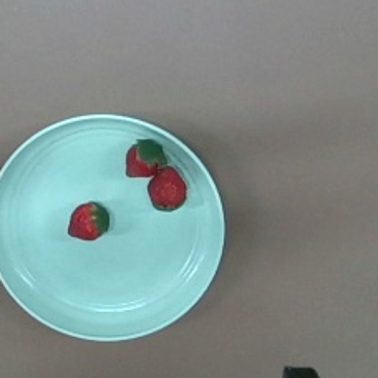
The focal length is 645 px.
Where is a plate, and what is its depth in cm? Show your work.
Pixel: (96, 292)
Edges: (105, 115), (105, 340)
Span in pixels = 340 - 115 = 225 px
Actual span: about 19.7 cm
Distance from the camera = focal length * actual span / span in pixels = 645 * 19.7 / 225 = 56.5 cm
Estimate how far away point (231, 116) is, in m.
0.538
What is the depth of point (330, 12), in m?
0.517
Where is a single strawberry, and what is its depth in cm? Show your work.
Pixel: (90, 222)
Edges: (70, 217), (109, 225)
Span in pixels = sqrt((109 - 70)^2 + (225 - 217)^2) = 40 px
Actual span: about 3.3 cm
Distance from the camera = focal length * actual span / span in pixels = 645 * 3.3 / 40 = 53.2 cm
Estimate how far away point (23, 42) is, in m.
0.532
